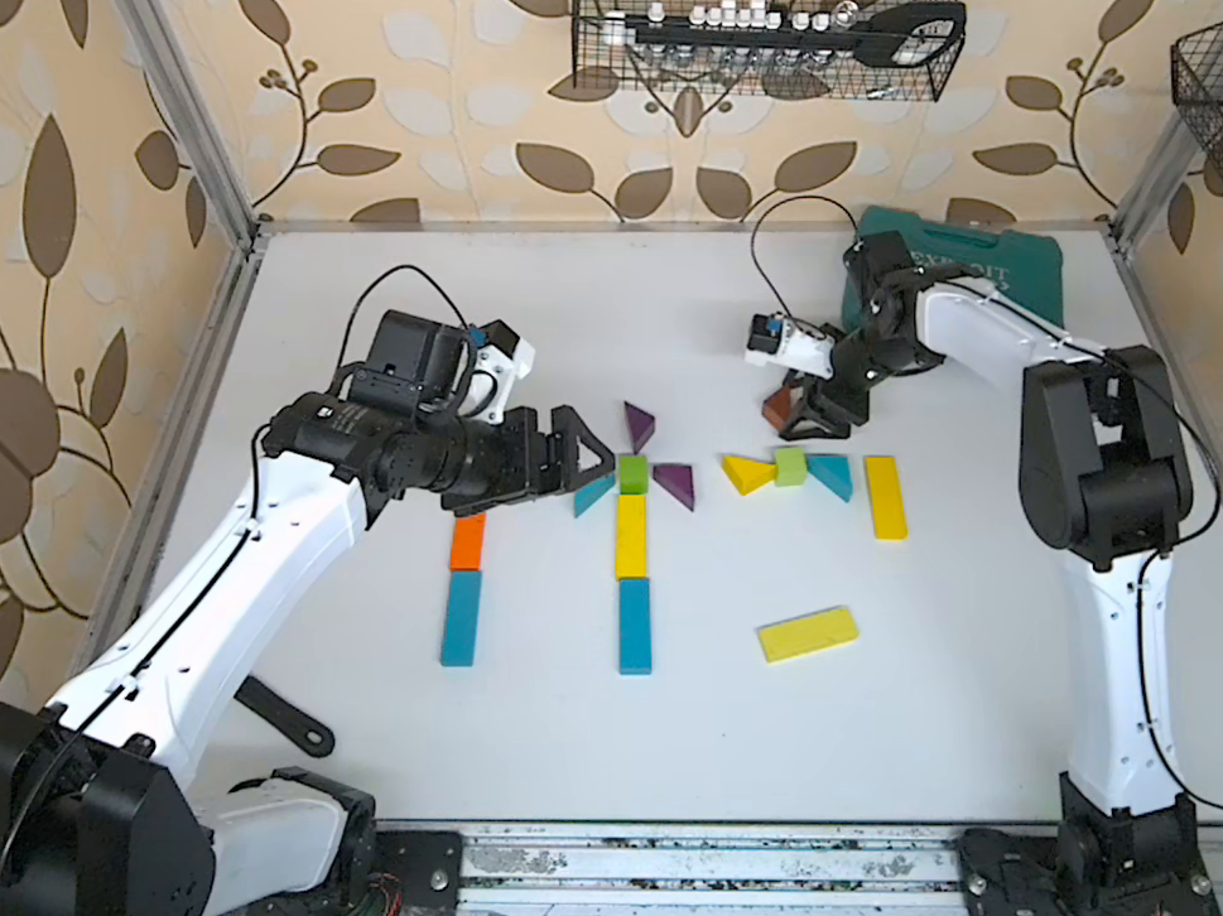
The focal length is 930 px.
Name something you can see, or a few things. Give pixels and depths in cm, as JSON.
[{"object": "purple triangle block", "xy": [675, 478], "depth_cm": 98.1}, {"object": "teal triangle block", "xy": [836, 472], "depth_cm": 97.5}, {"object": "socket rail with sockets", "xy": [750, 34], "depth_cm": 83.5}, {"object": "long yellow block", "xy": [812, 632], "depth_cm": 88.6}]
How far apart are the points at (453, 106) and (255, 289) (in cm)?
35.0
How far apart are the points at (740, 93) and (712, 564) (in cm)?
55.9
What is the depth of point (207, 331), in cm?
118.7
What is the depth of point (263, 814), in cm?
57.5
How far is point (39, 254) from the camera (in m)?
0.856
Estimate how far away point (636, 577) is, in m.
0.920
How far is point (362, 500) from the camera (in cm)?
54.9
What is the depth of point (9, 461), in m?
0.823
